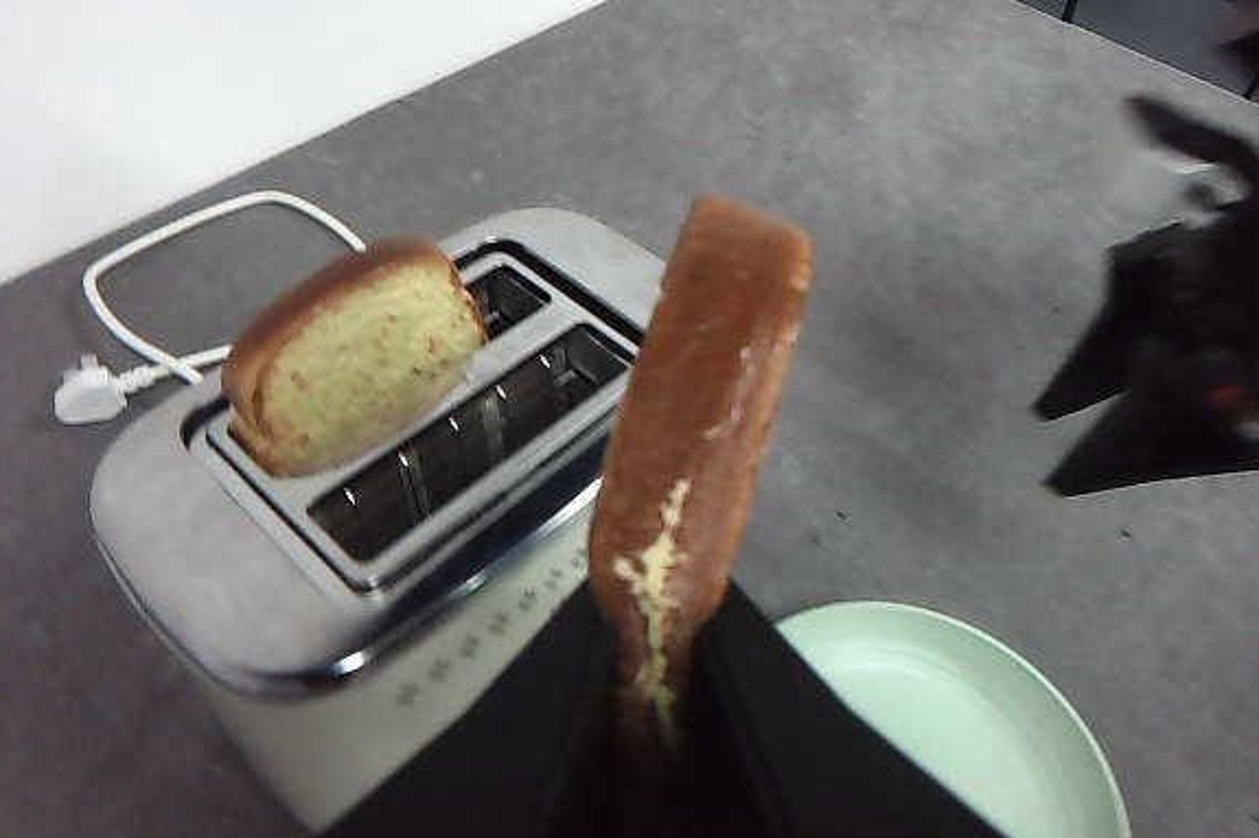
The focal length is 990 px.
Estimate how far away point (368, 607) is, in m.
0.34
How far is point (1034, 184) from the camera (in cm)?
82.3
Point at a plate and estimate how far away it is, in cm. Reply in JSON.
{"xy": [931, 679], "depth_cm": 51.6}
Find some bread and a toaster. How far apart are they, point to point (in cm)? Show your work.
Bread: at (362, 348), depth ≈ 39.1 cm
Toaster: at (342, 607), depth ≈ 33.7 cm
Difference in the image plane ≈ 8.8 cm
Depth difference = 39.1 - 33.7 = 5.4 cm
Total distance = √(difference in the image plane² + depth difference²) = √(8.8² + 5.4²) = 10.3 cm
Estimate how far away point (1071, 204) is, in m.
0.81
